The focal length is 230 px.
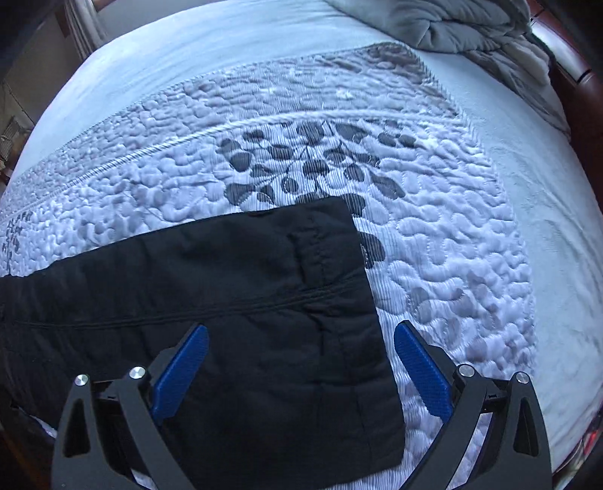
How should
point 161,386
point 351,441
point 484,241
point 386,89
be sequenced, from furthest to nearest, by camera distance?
point 386,89 > point 484,241 > point 351,441 > point 161,386

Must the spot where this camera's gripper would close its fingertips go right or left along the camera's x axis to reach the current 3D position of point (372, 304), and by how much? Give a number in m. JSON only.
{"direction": "right", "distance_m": 0.042}

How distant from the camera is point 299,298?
0.455ft

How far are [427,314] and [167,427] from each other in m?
0.205

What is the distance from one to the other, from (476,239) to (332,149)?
154 millimetres

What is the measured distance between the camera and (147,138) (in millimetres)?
216

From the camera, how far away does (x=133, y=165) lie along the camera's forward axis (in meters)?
0.202

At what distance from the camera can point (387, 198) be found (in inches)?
6.82

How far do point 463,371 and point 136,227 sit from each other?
0.249 metres

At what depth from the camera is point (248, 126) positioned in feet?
0.681

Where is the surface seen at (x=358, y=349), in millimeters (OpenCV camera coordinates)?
(34, 55, 128)

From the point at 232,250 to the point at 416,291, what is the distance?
0.131m

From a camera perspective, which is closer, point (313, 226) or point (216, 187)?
point (313, 226)

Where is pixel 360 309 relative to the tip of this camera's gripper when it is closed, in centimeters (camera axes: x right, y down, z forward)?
(3.5, -0.5, 0.5)

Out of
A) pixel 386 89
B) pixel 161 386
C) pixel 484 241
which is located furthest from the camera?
pixel 386 89

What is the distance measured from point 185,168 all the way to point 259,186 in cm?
8.5

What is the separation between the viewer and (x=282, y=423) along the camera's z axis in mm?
114

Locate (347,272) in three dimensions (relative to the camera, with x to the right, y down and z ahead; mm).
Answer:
(28, 10, 139)

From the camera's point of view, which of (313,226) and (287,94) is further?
(287,94)

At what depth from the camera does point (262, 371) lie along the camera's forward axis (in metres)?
0.126

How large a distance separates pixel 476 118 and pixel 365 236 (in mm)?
279

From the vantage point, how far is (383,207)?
17.1cm

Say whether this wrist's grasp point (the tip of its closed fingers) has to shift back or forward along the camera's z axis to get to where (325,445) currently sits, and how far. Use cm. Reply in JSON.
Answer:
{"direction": "back", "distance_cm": 2.0}

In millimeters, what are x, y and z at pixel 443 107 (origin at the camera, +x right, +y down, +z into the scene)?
(184, -192, 210)

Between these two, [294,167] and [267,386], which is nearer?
[267,386]

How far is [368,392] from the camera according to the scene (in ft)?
0.389

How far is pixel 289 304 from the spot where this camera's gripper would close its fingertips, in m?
0.014
